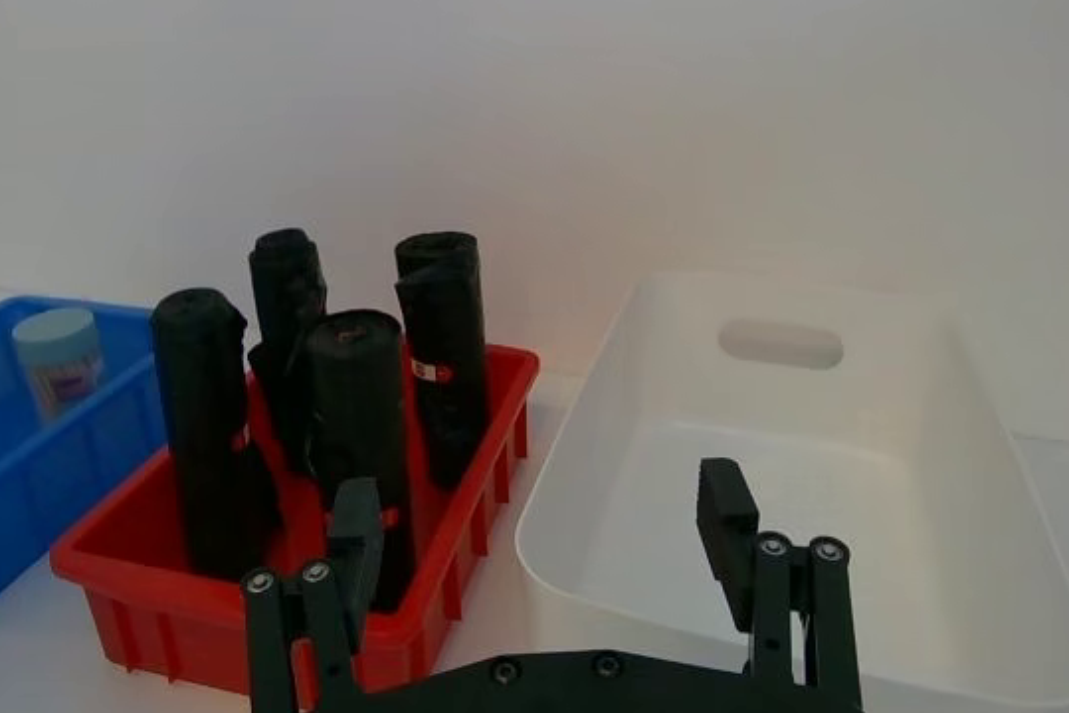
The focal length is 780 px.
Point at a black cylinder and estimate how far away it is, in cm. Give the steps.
Position in the image: (228, 498)
Opposite edges: (170, 441), (246, 428)
Apparent size = √((246 − 170)² + (441 − 428)²) = 77 px
Real size ≈ 3.6 cm
Depth = focal length × real size / apparent size = 780 × 3.6 / 77 = 36.5 cm
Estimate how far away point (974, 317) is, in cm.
52.1
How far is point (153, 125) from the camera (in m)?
0.651
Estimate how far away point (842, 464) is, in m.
0.498
